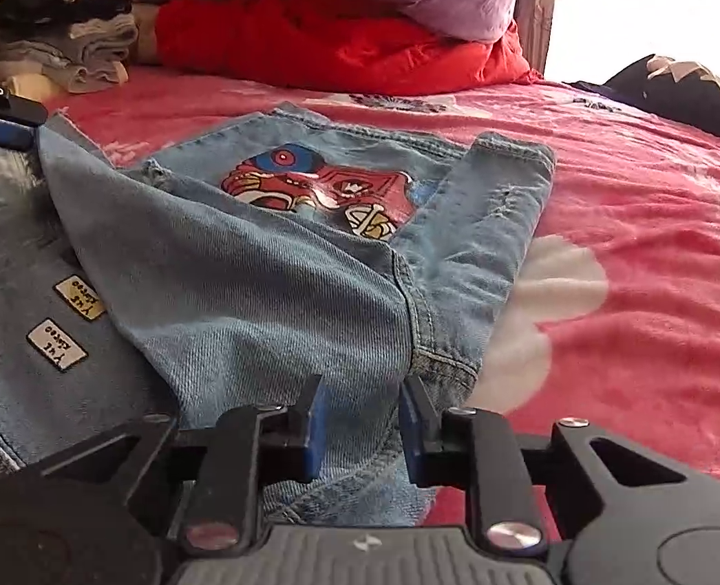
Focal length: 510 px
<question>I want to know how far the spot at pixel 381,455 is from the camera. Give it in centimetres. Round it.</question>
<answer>15</answer>
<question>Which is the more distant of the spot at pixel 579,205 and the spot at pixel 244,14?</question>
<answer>spot at pixel 244,14</answer>
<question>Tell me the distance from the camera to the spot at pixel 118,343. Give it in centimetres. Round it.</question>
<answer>19</answer>
